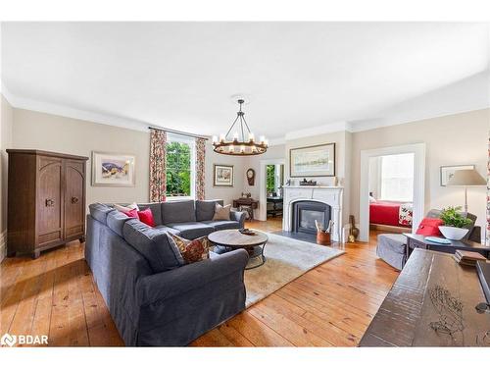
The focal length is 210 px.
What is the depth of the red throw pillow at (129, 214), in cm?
347.9
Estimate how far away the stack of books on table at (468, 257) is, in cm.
141.4
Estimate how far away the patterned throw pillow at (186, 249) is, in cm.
178.4
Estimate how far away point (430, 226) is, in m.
2.949
